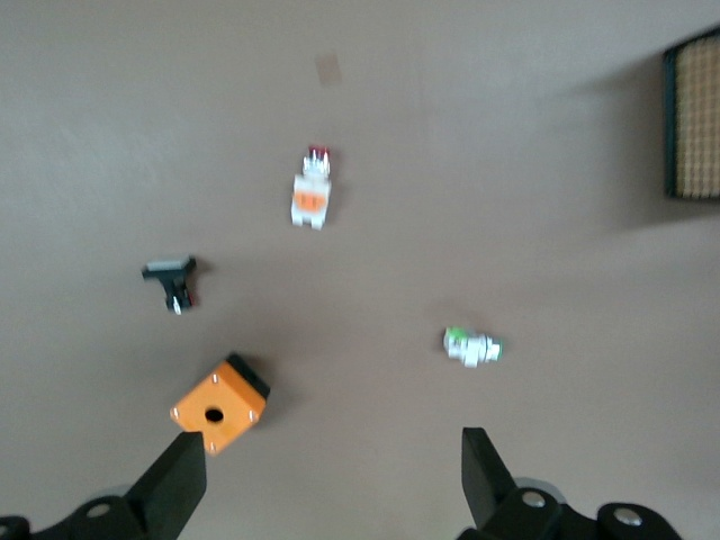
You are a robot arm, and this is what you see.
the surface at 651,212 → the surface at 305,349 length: 434 mm
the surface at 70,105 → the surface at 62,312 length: 244 mm
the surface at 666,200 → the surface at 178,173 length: 550 mm
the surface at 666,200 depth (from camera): 486 mm
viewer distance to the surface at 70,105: 470 mm
